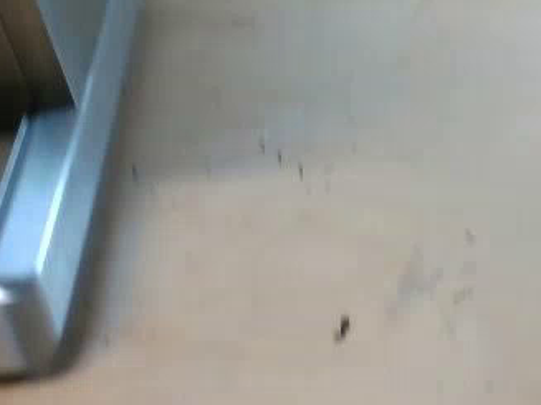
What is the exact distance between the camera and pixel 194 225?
1.662 ft

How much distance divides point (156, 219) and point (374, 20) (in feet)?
0.66

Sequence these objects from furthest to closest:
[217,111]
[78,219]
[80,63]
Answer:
[217,111] → [80,63] → [78,219]

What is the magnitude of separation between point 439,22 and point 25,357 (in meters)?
0.32

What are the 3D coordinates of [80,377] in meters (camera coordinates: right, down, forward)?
(-0.082, 0.076, 0.444)

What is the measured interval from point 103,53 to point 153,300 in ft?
0.49

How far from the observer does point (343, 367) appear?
42.6 cm

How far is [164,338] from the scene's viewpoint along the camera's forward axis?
45.4 cm

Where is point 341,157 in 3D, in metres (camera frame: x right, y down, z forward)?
(0.037, -0.023, 0.529)

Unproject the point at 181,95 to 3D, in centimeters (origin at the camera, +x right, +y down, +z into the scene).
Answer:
(-5.1, -6.2, 59.1)

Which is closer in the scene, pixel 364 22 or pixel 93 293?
pixel 93 293

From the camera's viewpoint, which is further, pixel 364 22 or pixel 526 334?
pixel 364 22

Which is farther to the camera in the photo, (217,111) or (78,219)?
(217,111)

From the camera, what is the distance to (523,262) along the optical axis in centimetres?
45.6

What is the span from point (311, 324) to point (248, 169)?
0.380 feet

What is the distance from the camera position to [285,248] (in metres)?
0.48

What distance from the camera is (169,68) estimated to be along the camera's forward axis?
2.006ft

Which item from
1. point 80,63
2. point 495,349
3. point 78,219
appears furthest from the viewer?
point 80,63

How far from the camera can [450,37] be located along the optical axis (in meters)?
0.60

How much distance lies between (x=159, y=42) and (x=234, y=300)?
0.748ft

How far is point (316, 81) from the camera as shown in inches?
22.93

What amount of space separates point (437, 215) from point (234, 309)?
110 millimetres

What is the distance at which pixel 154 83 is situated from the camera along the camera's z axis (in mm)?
603
